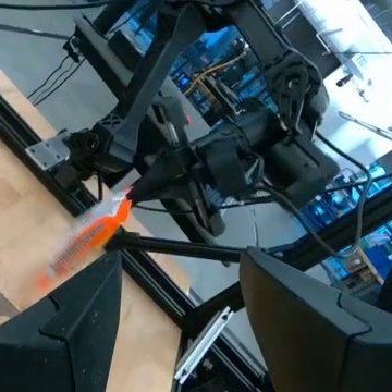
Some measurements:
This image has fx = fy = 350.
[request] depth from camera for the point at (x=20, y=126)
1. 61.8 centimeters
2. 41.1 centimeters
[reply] 1
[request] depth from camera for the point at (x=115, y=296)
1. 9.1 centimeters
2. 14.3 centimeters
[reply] 1
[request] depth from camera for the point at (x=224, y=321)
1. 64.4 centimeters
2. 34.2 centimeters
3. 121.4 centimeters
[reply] 1
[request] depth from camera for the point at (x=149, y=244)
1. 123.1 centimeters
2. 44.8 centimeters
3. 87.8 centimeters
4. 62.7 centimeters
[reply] 4
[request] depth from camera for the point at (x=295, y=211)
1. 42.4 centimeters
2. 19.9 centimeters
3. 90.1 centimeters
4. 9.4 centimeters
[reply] 1
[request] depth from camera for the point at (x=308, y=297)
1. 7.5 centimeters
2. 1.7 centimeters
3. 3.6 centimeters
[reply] 1
